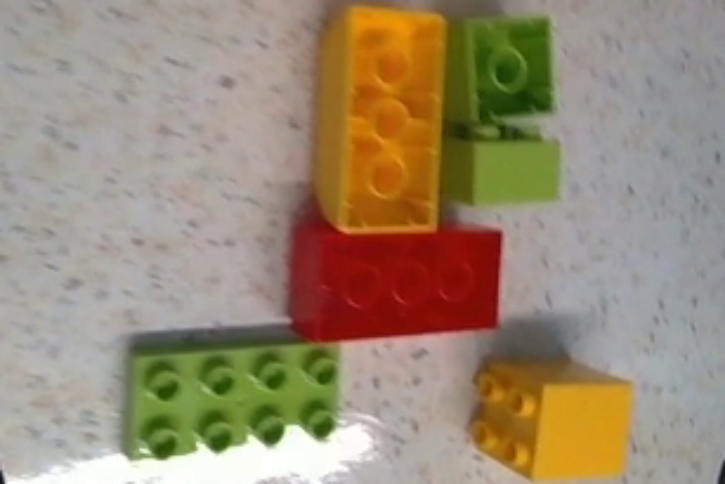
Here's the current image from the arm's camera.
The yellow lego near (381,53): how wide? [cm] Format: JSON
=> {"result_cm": 3.6}
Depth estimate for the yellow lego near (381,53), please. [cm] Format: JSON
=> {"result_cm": 26.4}
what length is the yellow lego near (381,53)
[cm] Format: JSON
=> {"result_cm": 6.4}
